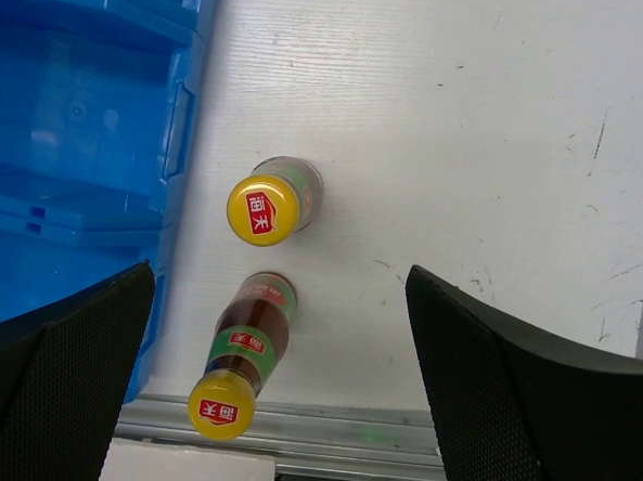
Q: From the jaws, how far left or right is the metal rail @ (383, 427)? Report lengths in centimeters.
A: That's 9.2 centimetres right.
